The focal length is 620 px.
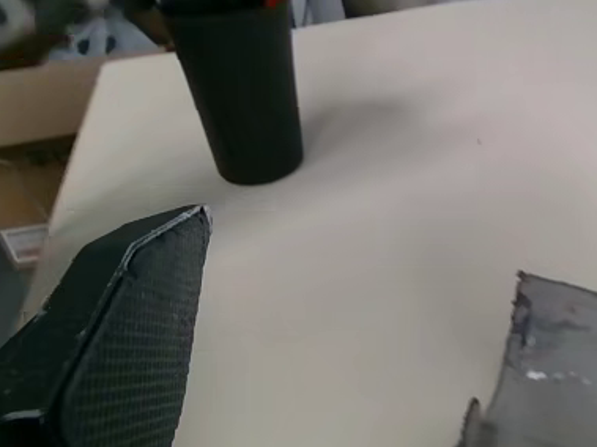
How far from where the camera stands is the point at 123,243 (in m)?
0.080

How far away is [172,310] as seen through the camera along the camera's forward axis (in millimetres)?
85

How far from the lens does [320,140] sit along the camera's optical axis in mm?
443

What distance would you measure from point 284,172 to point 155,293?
331 mm

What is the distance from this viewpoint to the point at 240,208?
1.282ft

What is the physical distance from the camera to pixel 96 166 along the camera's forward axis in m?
0.468

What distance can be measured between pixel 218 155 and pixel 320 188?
0.069 m

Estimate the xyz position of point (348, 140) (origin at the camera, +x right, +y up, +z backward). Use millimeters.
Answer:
(36, 58, -437)

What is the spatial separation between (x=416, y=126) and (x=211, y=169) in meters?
0.146

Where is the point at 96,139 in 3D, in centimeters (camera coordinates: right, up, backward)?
(-15.7, 6.7, -50.5)

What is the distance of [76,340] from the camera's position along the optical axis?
0.064 meters

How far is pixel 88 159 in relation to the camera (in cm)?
48.0

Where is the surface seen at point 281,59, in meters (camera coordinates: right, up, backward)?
(-0.010, 0.098, -0.371)

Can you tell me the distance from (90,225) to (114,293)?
353 mm

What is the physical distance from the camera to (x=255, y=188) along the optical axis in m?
0.406

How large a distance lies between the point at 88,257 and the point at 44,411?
2.3 centimetres

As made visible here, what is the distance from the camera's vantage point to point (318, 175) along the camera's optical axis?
40.7 cm
